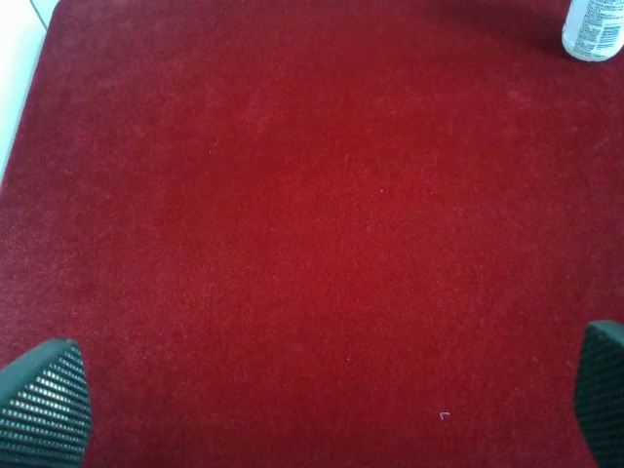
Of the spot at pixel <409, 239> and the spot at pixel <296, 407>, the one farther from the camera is the spot at pixel <409, 239>.
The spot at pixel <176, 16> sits 566mm from the camera.
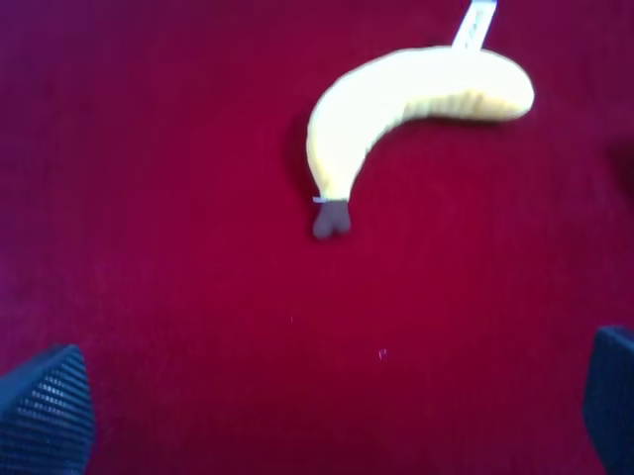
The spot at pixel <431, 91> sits 426mm from the camera.
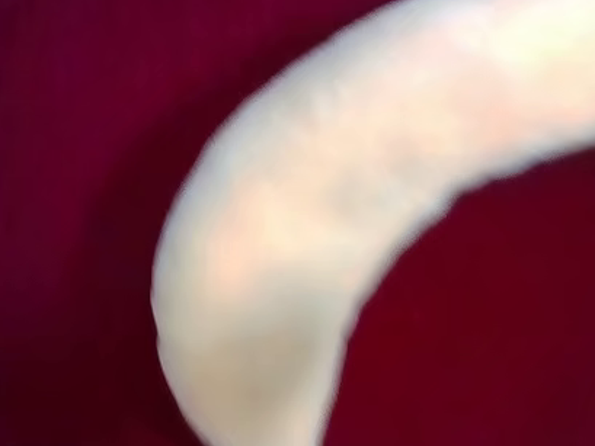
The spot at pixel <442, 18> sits 189mm from the camera.
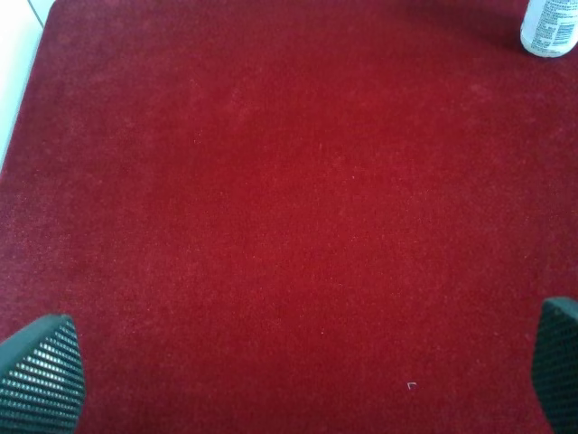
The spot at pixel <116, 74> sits 524mm from the camera.
